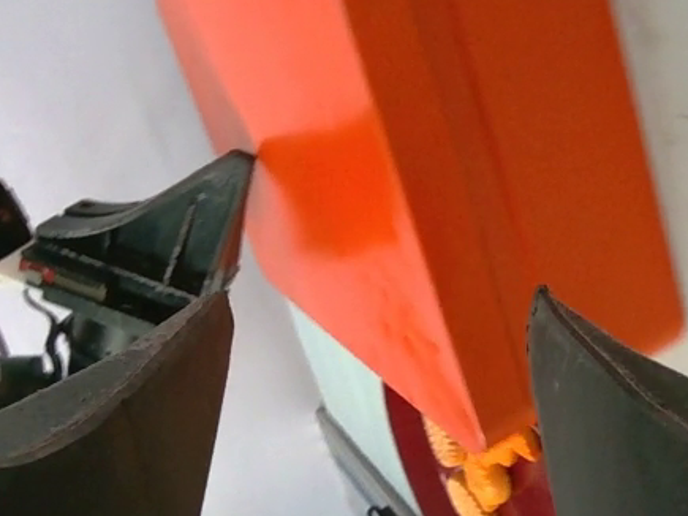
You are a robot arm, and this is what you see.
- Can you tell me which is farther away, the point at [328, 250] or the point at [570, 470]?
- The point at [328, 250].
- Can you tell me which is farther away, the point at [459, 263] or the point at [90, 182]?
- The point at [90, 182].
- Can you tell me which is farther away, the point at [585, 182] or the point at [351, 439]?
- The point at [351, 439].
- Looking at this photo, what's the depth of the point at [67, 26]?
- Roughly 0.713 metres.
